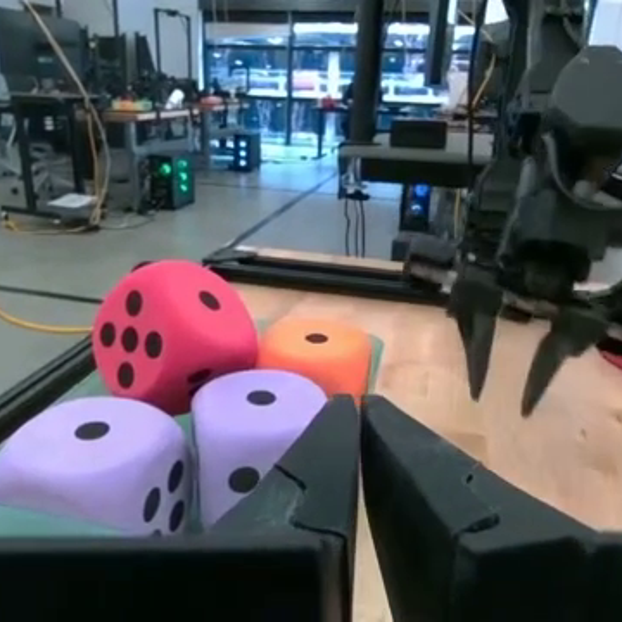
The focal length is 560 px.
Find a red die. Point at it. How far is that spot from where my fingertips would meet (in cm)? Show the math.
Where the fingertips would meet: pixel (355, 414), depth ≈ 11.0 cm
Red die: pixel (173, 330), depth ≈ 34.2 cm
Ahead = object depth - fingertip depth = 34.2 - 11.0 = 23.2 cm
Right of the fingertips ≈ -8.9 cm
Down from the fingertips ≈ -1.0 cm
Total distance = √(ahead² + right² + down²) = √(23.2² + (-8.9)² + (-1.0)²) = 24.9 cm
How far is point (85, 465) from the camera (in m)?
0.258
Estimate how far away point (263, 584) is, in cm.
3.6
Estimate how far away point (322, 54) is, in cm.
504.8
